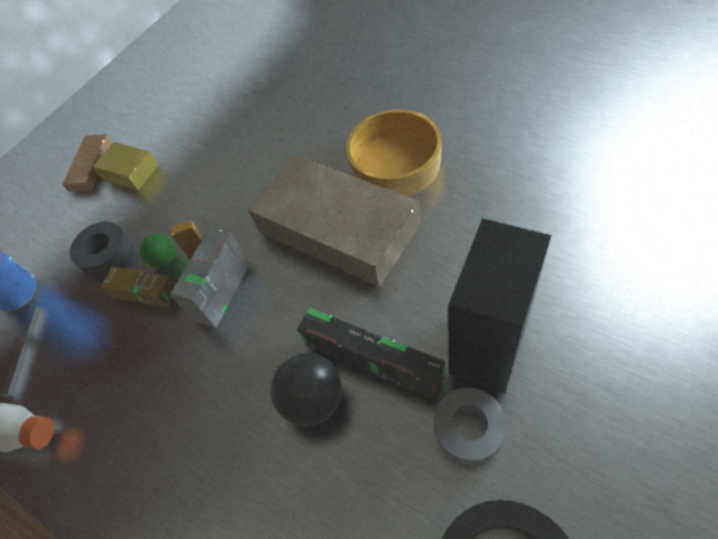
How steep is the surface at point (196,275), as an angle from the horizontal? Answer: around 0 degrees
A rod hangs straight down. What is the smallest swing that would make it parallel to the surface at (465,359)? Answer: around 0 degrees
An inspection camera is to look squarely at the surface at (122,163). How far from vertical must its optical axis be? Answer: around 0 degrees
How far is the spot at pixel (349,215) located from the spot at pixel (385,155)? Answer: around 5.3 inches
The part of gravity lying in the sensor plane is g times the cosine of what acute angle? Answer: around 57 degrees
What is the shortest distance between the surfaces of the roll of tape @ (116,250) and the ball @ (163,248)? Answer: around 1.3 inches
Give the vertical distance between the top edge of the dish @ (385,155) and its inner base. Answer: around 1.4 inches
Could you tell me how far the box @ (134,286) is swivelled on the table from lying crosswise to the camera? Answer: around 14 degrees
